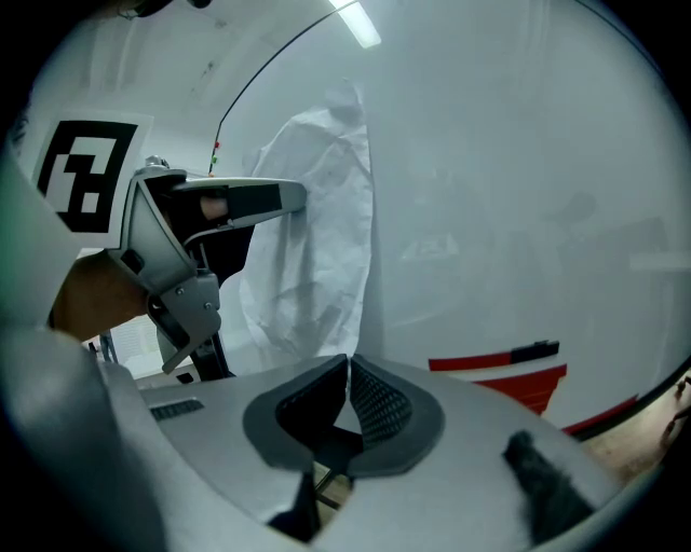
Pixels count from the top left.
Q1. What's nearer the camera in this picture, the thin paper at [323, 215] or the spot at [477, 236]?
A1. The spot at [477, 236].

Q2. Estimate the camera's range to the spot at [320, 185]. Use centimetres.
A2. Approx. 14.2 cm.

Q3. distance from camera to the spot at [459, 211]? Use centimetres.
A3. Approx. 8.8 cm.

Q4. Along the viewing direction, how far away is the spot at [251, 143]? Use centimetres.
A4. Approx. 22.5 cm.

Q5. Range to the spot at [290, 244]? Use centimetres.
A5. Approx. 16.7 cm.

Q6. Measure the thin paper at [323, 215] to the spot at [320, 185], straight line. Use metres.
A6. Approx. 0.030 m.

